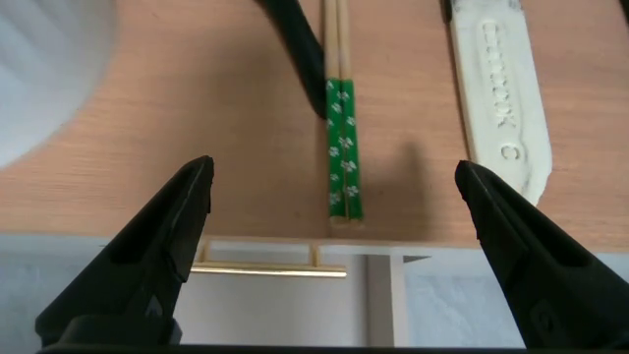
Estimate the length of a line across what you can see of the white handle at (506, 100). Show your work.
True size: about 4.8 cm
Edges: (462, 108), (540, 94)
Size in the image = sqrt((540 - 462)^2 + (108 - 94)^2) = 79 px
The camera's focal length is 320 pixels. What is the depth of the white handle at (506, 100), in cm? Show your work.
Depth = focal length * true size / size in the image = 320 * 4.8 / 79 = 19.4 cm
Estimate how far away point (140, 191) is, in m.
0.16
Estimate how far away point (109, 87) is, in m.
0.18
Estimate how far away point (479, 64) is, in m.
0.19
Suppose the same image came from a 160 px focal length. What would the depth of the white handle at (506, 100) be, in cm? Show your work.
Depth = focal length * true size / size in the image = 160 * 4.8 / 79 = 9.7 cm
